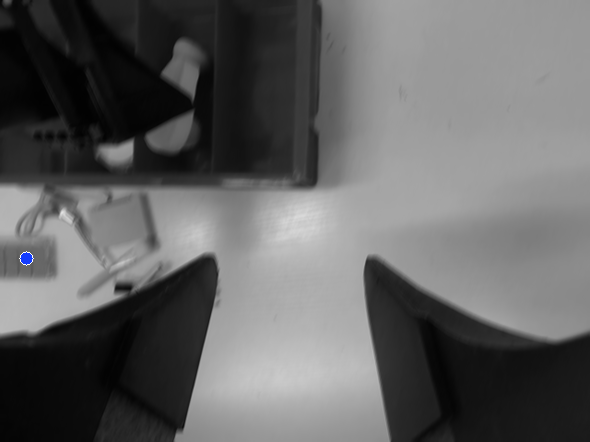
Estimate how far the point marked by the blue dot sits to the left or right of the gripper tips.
Left 13.3 inches
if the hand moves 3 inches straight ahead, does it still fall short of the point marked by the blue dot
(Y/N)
Y
